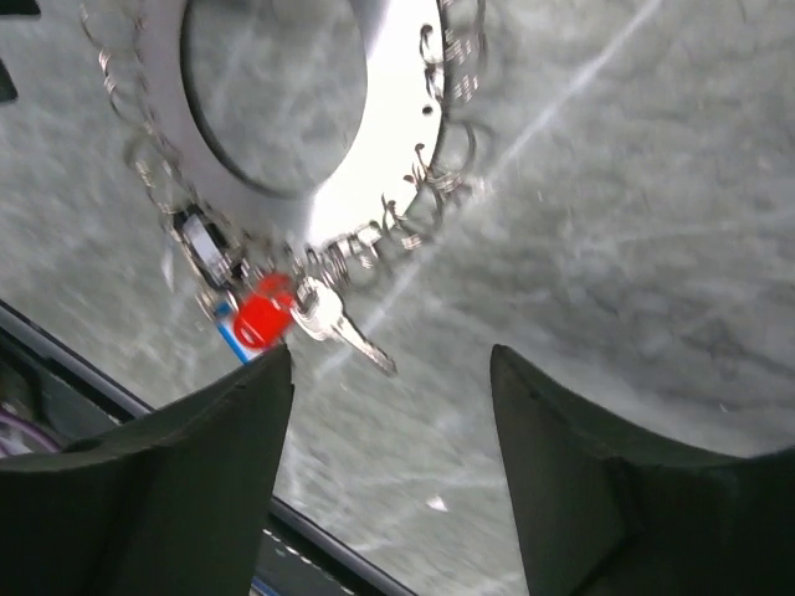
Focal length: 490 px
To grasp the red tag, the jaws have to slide left.
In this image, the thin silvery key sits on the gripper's left.
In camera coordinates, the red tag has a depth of 0.22 m.
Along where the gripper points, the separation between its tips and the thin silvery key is 0.05 m.
